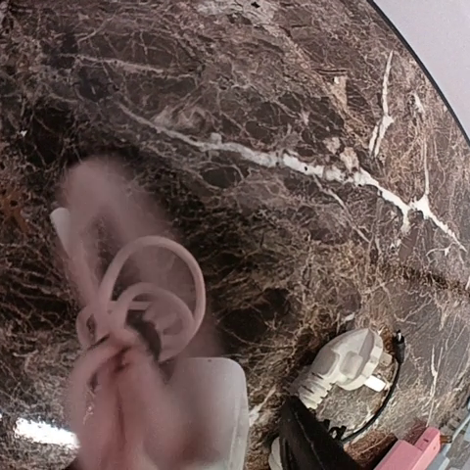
(1) Would a student be correct in claiming the camera is closer to the pink power strip than to the white plug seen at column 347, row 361?
Solution: no
(2) Suppose the image were accidentally flipped top-to-bottom. On which side of centre would the pink power strip then be, left or right?
Solution: right
(3) If a waterline drawn on the image rose steadily from its bottom edge, which of the pink power strip or the white plug would it reach first?
Solution: the pink power strip
(4) Starting at the camera, which would the arm touch after the longer straight move, the white plug or the pink power strip?
Solution: the pink power strip
